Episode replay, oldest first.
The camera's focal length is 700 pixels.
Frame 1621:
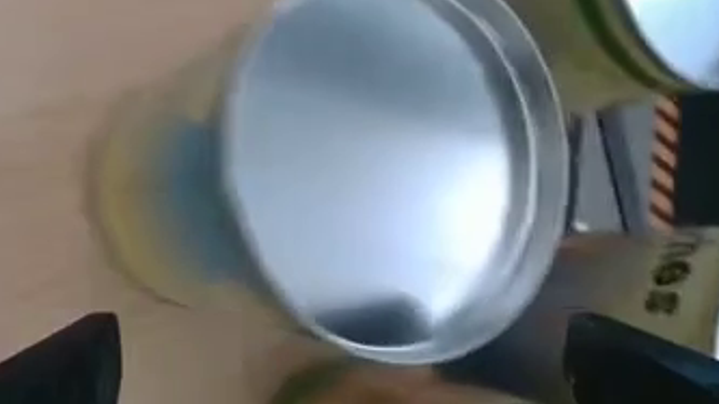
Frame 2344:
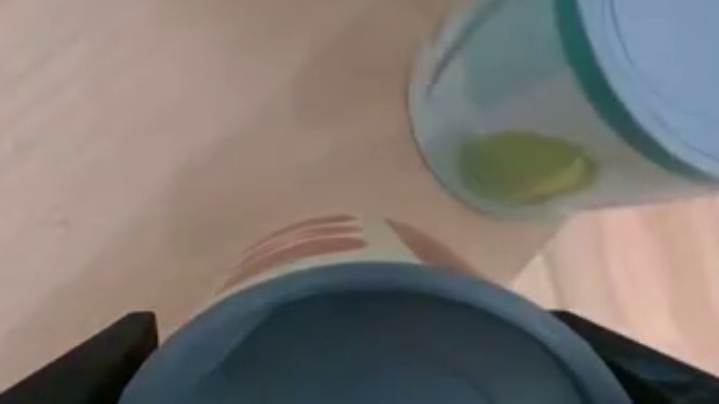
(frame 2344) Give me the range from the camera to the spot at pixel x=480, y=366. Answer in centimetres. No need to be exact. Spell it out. nine centimetres
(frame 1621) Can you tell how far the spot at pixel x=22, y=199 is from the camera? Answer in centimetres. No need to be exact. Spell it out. seventeen centimetres
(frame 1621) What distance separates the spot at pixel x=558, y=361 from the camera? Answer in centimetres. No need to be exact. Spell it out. nineteen centimetres
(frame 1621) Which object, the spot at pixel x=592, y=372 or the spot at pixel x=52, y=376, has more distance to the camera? the spot at pixel x=592, y=372
